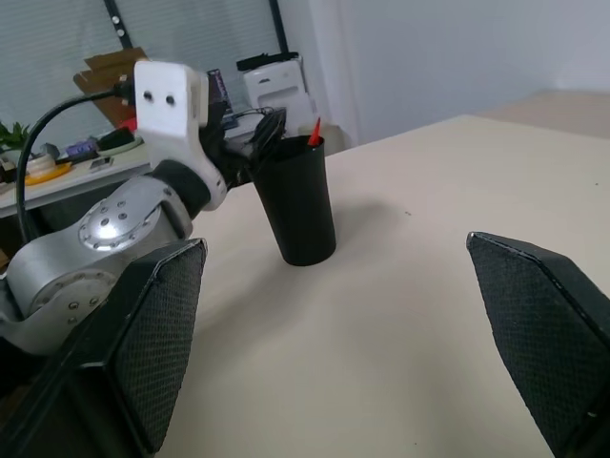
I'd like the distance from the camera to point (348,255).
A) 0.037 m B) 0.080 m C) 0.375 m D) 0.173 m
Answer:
C
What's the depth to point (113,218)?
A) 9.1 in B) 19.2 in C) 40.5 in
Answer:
A
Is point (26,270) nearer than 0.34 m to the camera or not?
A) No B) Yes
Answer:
B
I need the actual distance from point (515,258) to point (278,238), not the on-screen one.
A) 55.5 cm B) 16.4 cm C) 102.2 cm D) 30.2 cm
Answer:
D
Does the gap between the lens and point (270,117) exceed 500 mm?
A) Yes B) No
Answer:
B
